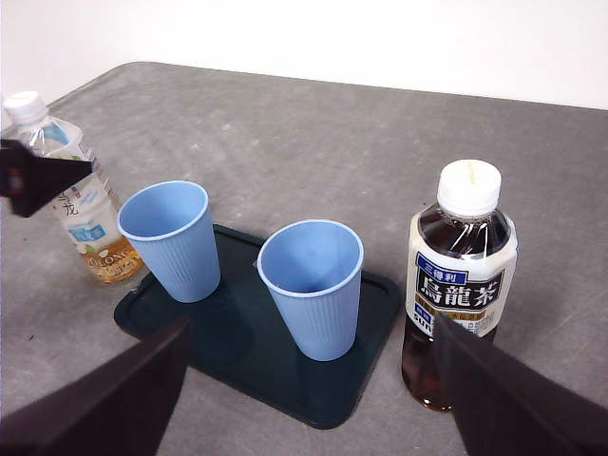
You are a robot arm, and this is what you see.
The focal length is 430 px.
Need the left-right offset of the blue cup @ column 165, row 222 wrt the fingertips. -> left: 14.8 centimetres
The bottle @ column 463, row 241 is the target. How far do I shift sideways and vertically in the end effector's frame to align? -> right: 8.2 centimetres and down: 2.1 centimetres
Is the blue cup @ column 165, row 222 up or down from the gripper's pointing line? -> down
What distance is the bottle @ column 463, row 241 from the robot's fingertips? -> 14.0 centimetres
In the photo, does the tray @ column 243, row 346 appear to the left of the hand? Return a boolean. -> true
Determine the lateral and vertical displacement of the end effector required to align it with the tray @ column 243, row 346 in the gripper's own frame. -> left: 6.3 centimetres and down: 17.6 centimetres
